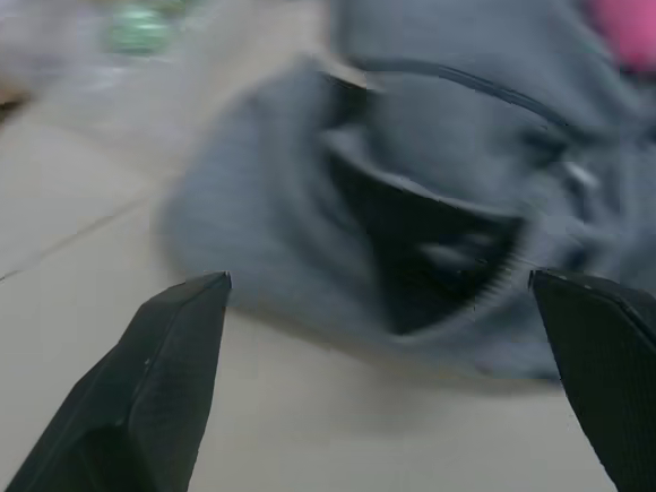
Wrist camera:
camera to the surface at (571, 326) distance pls
Roughly is fine. Reply in plain English.
Answer: About 86mm from the camera.
What's the depth to the surface at (606, 353)? Roughly is fine. Reply in plain English.
Answer: 75mm or so.
Tell me how far into the scene the surface at (147, 325) sits, measured from the camera. Roughly is fine. Reply in plain English.
Answer: The depth is 72mm.
What depth would a depth sensor at the camera report for the surface at (618, 429)? Roughly is fine. Reply in plain English.
Answer: Looks like 72mm.
How far does the surface at (91, 376) lie from the point of view of this shot? Roughly is fine. Reply in plain English.
Answer: Approximately 64mm.
